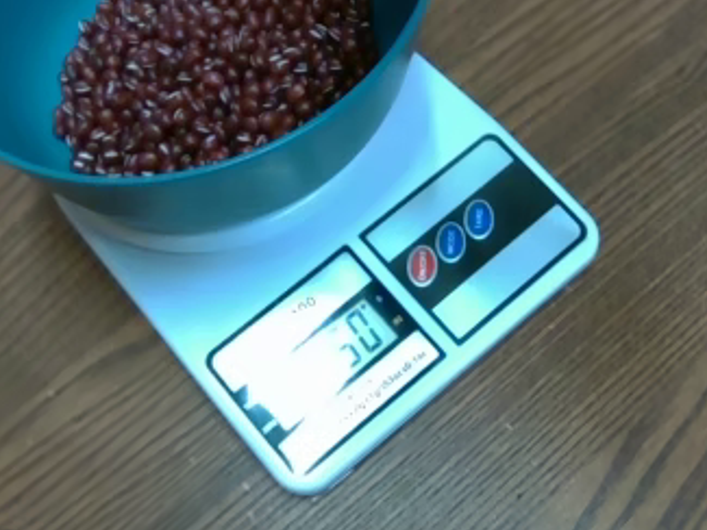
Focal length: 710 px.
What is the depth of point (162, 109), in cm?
24.6
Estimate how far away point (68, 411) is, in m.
0.272
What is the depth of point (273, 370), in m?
0.252
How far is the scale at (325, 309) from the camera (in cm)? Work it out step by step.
Real size ≈ 15.2 cm
Edge pixels: (177, 358), (480, 106)
Size in the image = sqrt((480 - 177)^2 + (358 - 106)^2) = 394 px
Distance from the camera = focal length * real size / size in the image = 710 * 15.2 / 394 = 27.4 cm
